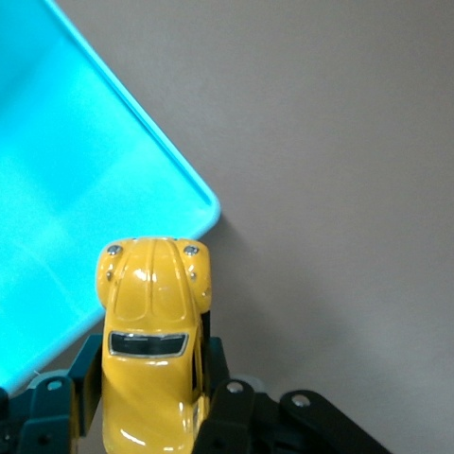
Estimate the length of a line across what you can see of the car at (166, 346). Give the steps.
Physical size ~ 4.3 cm
Opposite edges: (102, 346), (207, 346)
Size in pixels = 207 - 102 = 105 px
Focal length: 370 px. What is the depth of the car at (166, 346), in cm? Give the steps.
Distance = focal length * physical size / size in pixels = 370 * 4.3 / 105 = 15.2 cm
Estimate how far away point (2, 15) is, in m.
0.279
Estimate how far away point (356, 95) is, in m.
0.317
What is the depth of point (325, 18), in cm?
31.6
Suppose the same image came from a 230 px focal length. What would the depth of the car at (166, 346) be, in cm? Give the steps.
Distance = focal length * physical size / size in pixels = 230 * 4.3 / 105 = 9.4 cm
